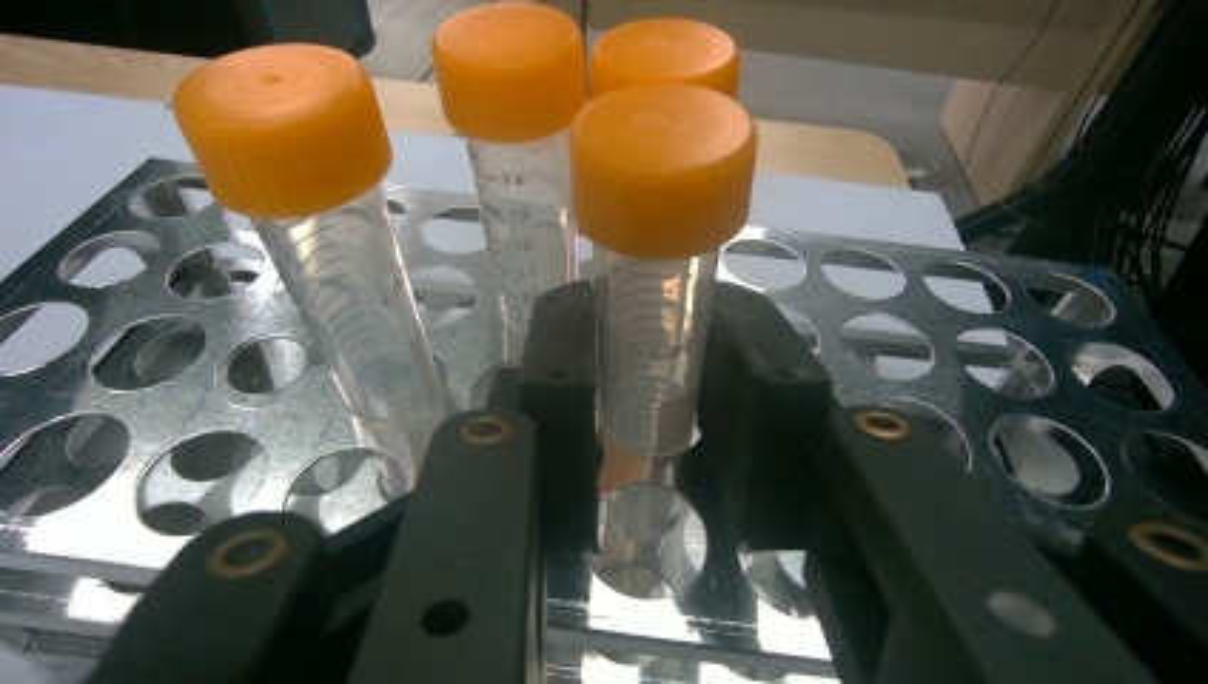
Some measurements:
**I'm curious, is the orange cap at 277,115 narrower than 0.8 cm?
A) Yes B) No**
B) No

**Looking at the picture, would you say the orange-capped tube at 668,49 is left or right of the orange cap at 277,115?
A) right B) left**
A) right

